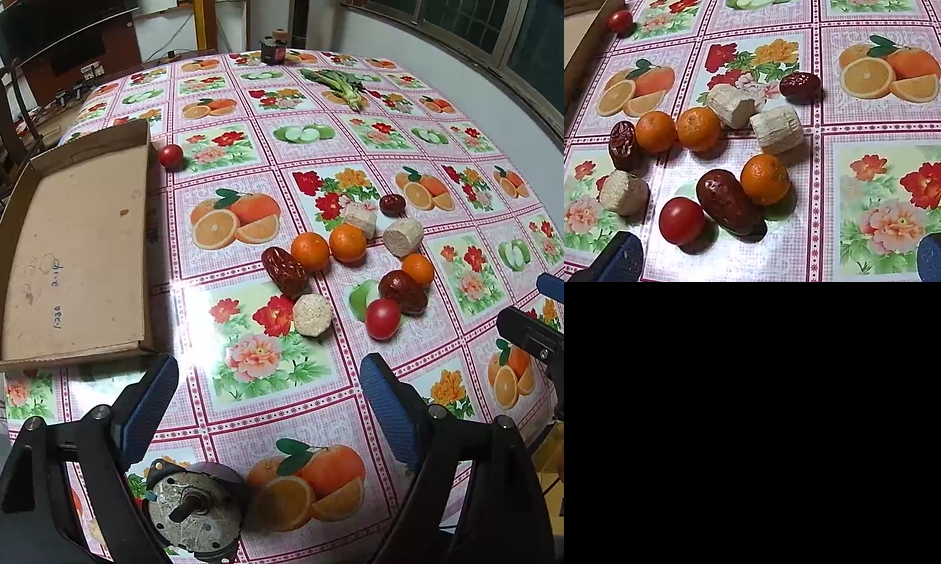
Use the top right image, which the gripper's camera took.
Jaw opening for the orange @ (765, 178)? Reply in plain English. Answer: My estimate is 3.1 centimeters.
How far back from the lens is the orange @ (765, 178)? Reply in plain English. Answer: It's 20.5 centimeters away.
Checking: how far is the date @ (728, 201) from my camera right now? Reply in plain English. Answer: 20.4 centimeters.
